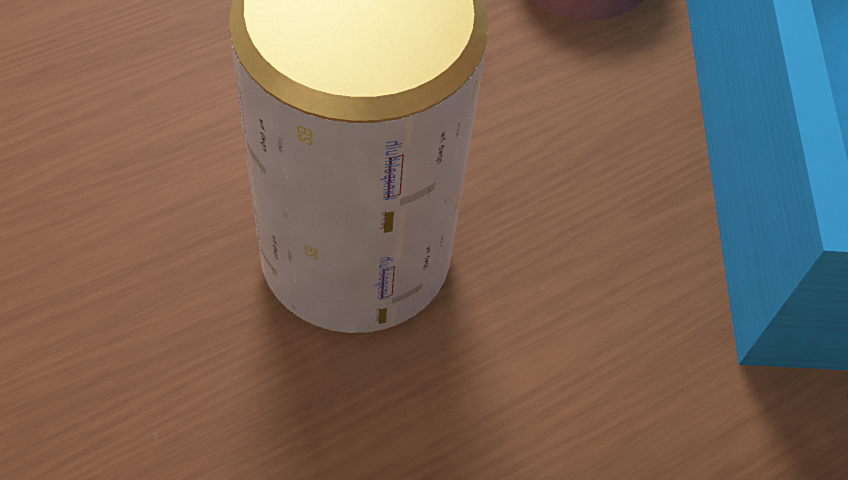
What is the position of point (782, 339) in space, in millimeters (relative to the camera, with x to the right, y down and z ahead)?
(116, 32, 340)

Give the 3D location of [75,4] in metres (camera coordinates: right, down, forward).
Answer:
(-0.140, -0.094, 0.423)

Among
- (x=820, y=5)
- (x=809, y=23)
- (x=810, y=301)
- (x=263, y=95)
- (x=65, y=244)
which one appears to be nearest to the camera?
(x=263, y=95)

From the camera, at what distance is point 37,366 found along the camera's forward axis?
341 millimetres

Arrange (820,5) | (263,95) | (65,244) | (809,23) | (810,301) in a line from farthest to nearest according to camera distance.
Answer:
(820,5) → (65,244) → (809,23) → (810,301) → (263,95)

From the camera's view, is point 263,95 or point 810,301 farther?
point 810,301

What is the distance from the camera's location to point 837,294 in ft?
1.03

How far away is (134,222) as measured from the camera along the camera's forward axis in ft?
1.22

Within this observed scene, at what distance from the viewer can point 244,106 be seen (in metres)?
0.28

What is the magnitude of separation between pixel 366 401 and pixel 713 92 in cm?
17.8

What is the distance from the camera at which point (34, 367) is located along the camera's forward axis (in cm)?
34.1

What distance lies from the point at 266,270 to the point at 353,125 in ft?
0.35

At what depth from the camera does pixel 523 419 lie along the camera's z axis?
34.2cm

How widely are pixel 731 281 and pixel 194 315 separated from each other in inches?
7.29

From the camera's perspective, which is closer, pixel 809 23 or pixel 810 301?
pixel 810 301

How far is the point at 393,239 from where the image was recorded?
303mm

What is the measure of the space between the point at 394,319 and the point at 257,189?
6.9cm

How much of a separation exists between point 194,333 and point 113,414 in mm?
37

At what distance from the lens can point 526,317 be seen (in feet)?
1.19

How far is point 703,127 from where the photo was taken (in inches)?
16.16

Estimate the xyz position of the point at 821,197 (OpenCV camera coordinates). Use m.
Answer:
(0.114, -0.012, 0.303)

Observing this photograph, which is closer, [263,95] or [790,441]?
[263,95]

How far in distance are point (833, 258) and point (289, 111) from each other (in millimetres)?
158
